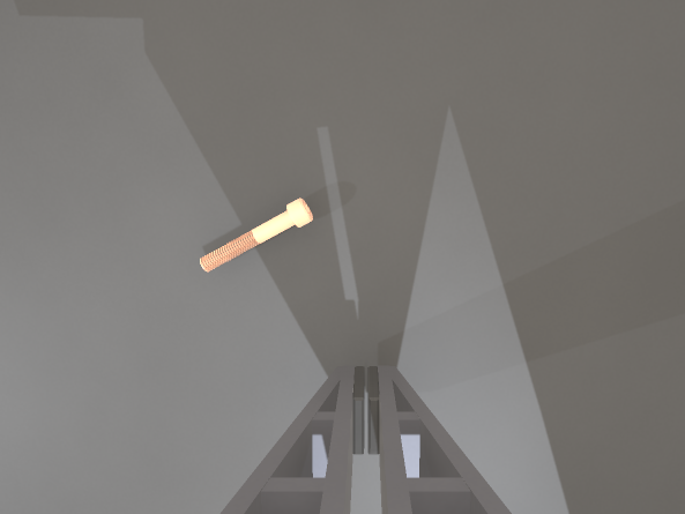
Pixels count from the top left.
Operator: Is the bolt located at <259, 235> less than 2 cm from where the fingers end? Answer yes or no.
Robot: No.
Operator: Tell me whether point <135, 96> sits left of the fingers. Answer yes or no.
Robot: Yes.
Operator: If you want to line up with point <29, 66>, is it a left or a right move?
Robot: To grasp point <29, 66>, the jaws have to slide left.
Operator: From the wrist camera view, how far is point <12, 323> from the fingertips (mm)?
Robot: Point <12, 323> is located 94 mm from the end effector's fingertips.
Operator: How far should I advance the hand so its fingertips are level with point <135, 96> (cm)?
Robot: In the gripper's forward direction, the gap from the tips to point <135, 96> measures 0.6 cm.
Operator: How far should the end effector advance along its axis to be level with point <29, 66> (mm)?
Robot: The remaining forward travel before the fingers are even with point <29, 66> is 7 mm.
